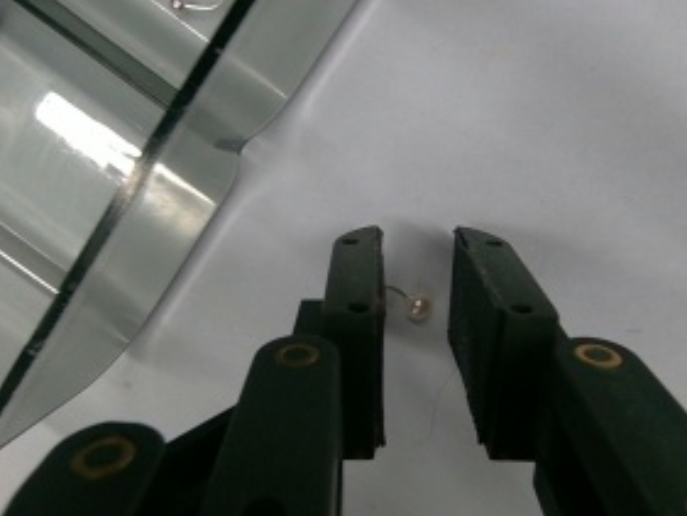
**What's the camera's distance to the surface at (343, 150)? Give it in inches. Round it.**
I'd estimate 4 in.

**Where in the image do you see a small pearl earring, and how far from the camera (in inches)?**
(414, 311), 4 in

